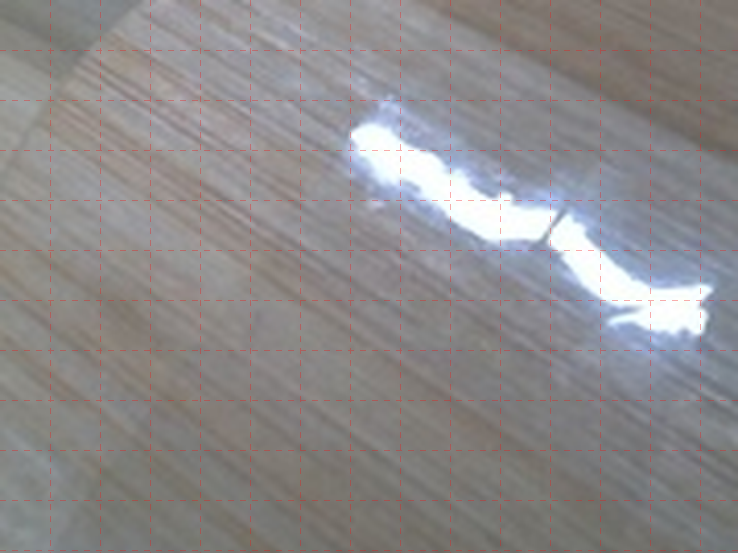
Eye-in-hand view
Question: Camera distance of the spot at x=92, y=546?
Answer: 6.3 cm

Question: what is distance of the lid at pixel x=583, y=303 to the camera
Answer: 6.6 cm

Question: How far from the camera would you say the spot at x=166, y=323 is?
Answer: 6.9 cm

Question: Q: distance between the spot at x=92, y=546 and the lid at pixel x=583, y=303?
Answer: 3.8 cm

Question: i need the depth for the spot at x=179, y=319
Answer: 6.9 cm

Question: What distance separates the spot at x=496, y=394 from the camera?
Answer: 6.5 cm

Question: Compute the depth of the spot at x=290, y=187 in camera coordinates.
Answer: 7.2 cm

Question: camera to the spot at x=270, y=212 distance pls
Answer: 7.1 cm

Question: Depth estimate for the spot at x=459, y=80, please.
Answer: 7.4 cm

